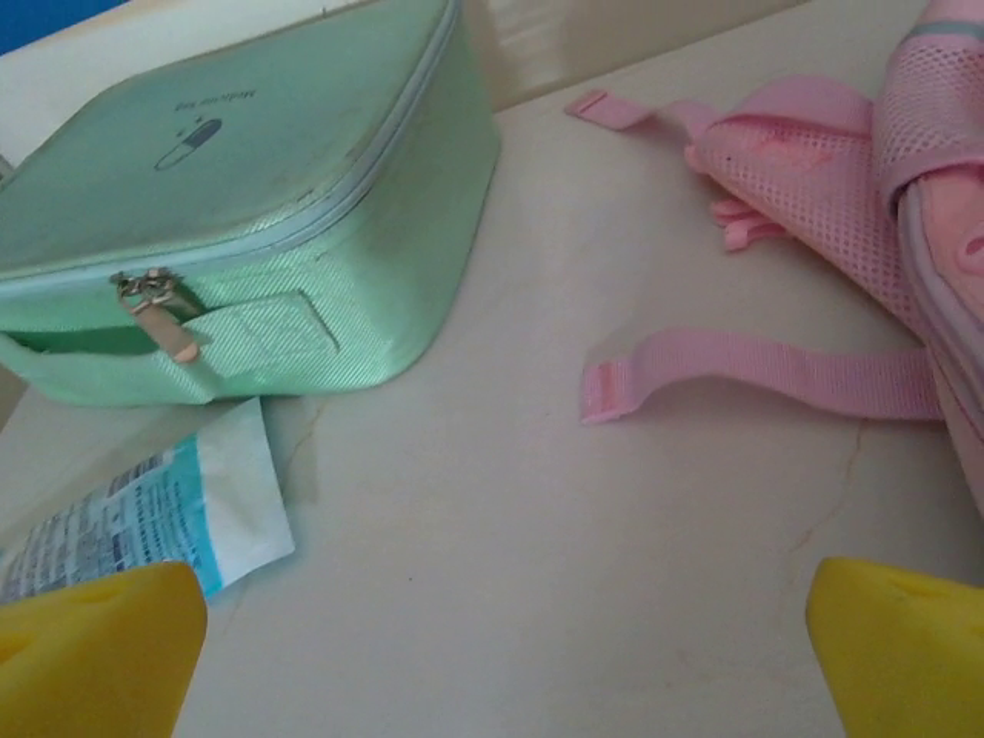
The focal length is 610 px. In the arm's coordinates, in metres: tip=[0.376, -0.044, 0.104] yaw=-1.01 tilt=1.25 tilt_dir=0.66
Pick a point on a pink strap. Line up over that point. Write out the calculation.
Pink strap: at (755, 377)
Spot straight below the gripper: (602, 728)
Error right in the image ≈ 0.062 m
Error up in the image ≈ 0.091 m
Image right, in the arm's axes = (cos(yaw), sin(yaw)) = (cos(-1.01), sin(-1.01)) = (0.532, -0.847)
Image up, in the arm's axes = (-sin(yaw), cos(yaw)) = (0.847, 0.532)
Move = error right · image right + error up · image up = 0.062 · (0.532, -0.847) + 0.091 · (0.847, 0.532) = (0.110, -0.004) m
Target = tip + move = (0.376, -0.044) + (0.110, -0.004) = (0.486, -0.048) m
Distance to move = √(0.110² + (-0.004)²) = 0.110 m
Already lined up (within 0.02 m)? 0.110 ≥ 0.02, so no
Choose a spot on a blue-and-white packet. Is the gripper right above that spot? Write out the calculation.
Blue-and-white packet: at (154, 508)
Spot straight below the gripper: (602, 728)
Error right in the image ≈ -0.163 m
Error up in the image ≈ 0.082 m
Image right, in the arm's axes = (cos(yaw), sin(yaw)) = (cos(-1.01), sin(-1.01)) = (0.532, -0.847)
Image up, in the arm's axes = (-sin(yaw), cos(yaw)) = (0.847, 0.532)
Move = error right · image right + error up · image up = -0.163 · (0.532, -0.847) + 0.082 · (0.847, 0.532) = (-0.017, 0.182) m
Target = tip + move = (0.376, -0.044) + (-0.017, 0.182) = (0.359, 0.138) m
Distance to move = √((-0.017)² + 0.182²) = 0.183 m
Lined up (within 0.02 m)? 0.183 ≥ 0.02, so no
